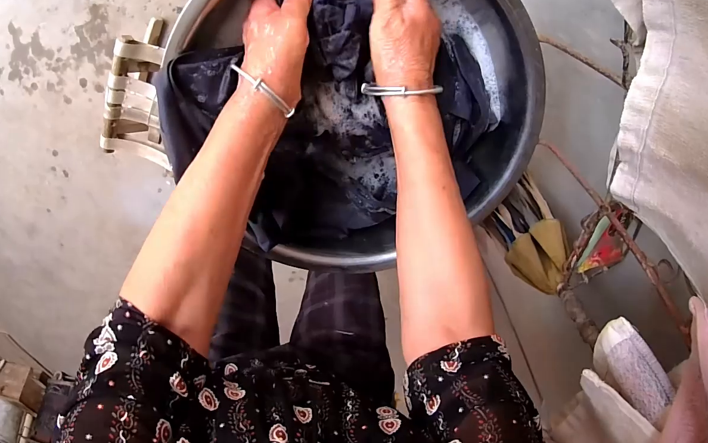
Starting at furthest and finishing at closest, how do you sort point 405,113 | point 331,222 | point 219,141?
point 331,222, point 405,113, point 219,141

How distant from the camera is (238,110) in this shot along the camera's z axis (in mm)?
243

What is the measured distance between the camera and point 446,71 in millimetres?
330

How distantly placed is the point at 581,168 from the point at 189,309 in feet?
1.60

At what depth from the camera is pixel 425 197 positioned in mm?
282

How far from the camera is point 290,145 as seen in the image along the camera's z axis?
13.91 inches

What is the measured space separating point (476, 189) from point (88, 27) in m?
1.02

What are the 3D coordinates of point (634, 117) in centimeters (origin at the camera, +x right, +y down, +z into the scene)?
(16.2, -5.2, 15.9)

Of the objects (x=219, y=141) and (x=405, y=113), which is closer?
(x=219, y=141)

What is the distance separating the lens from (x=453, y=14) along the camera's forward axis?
0.32 metres

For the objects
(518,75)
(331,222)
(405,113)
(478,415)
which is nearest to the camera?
(478,415)

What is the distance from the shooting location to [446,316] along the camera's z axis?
0.933 ft

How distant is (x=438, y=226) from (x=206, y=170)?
6.97 inches

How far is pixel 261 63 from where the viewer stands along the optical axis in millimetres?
238

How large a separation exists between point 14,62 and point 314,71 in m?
1.14

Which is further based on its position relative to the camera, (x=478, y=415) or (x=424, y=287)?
(x=424, y=287)

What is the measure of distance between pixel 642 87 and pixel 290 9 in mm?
247

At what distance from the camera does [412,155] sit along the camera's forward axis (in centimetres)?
27.9

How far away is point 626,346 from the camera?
19.8 centimetres

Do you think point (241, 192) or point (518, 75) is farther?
point (518, 75)

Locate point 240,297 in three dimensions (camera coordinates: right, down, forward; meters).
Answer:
(-0.188, 0.131, 0.591)

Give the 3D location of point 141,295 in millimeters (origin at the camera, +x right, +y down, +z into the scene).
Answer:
(-145, 55, 222)

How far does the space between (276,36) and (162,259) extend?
178 millimetres
